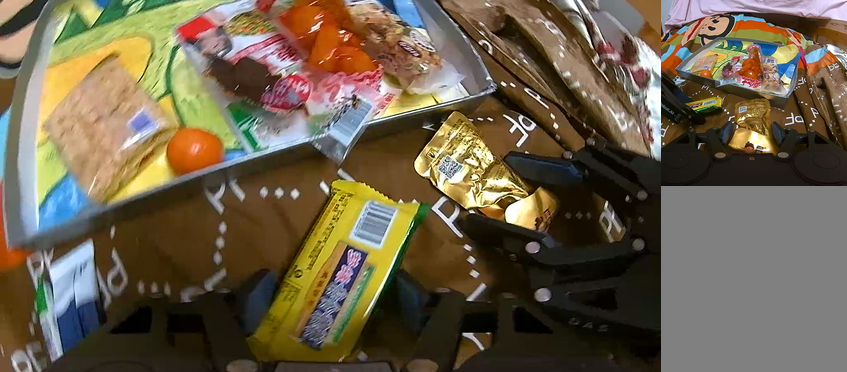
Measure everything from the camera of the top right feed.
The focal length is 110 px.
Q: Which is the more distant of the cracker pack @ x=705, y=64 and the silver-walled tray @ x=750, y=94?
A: I think the cracker pack.
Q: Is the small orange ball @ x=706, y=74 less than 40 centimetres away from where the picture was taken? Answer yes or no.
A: yes
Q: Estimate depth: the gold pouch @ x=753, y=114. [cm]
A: About 14.9 centimetres from the camera.
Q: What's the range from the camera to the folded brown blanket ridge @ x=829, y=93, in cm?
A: I'd say 15.4 centimetres.
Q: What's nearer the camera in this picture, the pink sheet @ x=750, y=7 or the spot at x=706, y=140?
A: The spot at x=706, y=140 is nearer.
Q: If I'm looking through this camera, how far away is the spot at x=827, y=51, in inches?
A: 10.8 inches, roughly.
